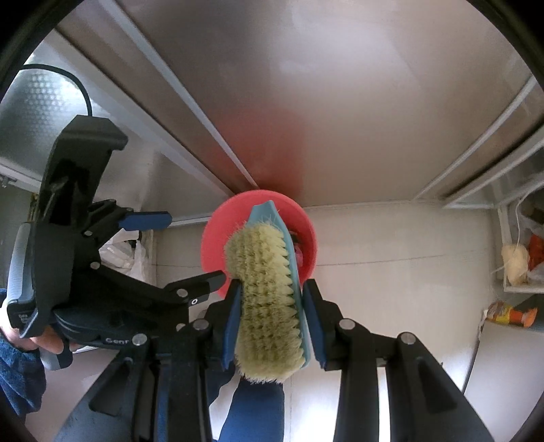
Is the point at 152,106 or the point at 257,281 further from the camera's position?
the point at 152,106

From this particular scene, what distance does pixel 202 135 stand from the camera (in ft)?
0.71

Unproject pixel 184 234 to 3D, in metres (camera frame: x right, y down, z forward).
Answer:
(-0.283, 0.007, 0.624)

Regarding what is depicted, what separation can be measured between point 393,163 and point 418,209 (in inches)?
11.96

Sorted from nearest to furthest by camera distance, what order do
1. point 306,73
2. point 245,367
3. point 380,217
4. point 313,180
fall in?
point 245,367 → point 306,73 → point 313,180 → point 380,217

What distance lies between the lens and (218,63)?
117 mm

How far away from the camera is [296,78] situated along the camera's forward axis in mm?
141

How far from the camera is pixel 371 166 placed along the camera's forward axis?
307mm

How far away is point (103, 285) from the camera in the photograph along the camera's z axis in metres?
0.08

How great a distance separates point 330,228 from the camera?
0.54 m

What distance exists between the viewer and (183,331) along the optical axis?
66 mm

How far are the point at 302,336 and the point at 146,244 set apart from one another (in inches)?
24.08

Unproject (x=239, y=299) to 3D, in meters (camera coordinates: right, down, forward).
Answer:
(-0.017, 0.033, 0.098)

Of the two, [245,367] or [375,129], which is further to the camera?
[375,129]

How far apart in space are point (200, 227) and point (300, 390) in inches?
23.34

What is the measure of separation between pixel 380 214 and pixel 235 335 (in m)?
0.54

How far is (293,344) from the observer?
8.7cm
